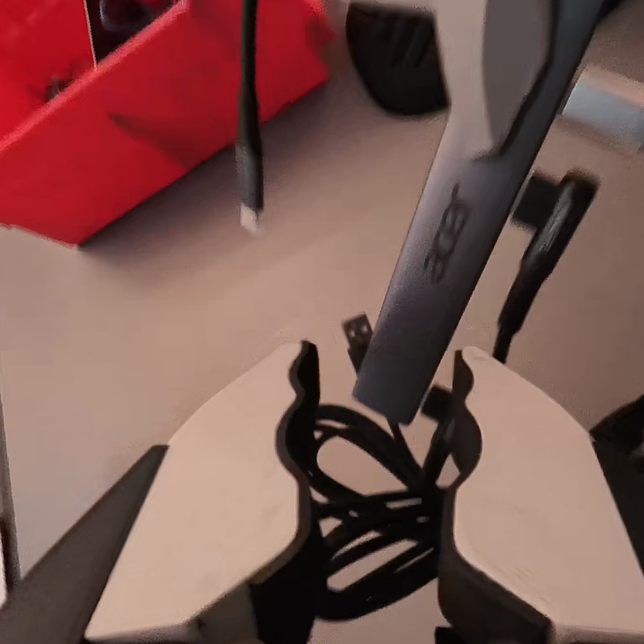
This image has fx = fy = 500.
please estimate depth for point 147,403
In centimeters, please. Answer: ~38.5 cm
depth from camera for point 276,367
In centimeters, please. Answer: ~11.8 cm
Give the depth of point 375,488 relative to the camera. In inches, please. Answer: ~11.0 in
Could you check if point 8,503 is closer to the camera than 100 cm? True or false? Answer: true
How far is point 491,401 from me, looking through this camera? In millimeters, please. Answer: ~98 mm
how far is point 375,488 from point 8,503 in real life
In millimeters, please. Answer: ~323 mm
